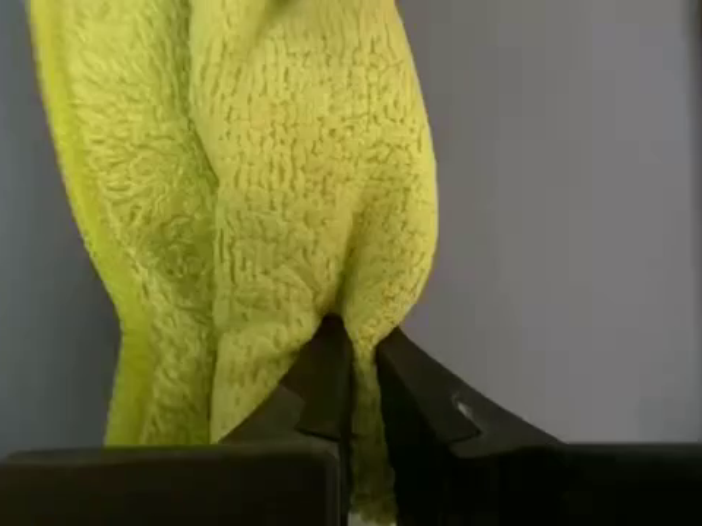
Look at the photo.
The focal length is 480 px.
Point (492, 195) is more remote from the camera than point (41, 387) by 0.024 metres.
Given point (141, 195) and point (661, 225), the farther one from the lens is point (661, 225).
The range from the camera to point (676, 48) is 0.138 metres.
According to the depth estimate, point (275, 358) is 0.092 metres from the camera.
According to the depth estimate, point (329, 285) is 0.097 metres from the camera.
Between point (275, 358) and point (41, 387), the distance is 0.051 metres.
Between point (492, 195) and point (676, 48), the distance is 0.074 metres.
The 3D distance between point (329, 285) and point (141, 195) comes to 0.042 metres.
